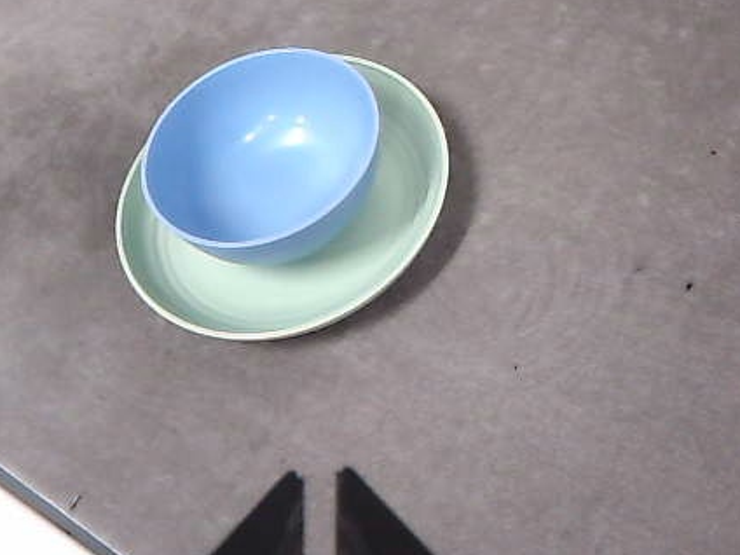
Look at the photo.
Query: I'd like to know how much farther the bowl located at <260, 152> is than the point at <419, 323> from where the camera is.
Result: around 6.7 cm
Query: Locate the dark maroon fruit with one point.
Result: not in frame
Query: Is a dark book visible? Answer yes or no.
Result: no
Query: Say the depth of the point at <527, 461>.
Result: around 36.7 cm
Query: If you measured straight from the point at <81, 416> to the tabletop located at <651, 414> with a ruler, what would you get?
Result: around 29.7 cm
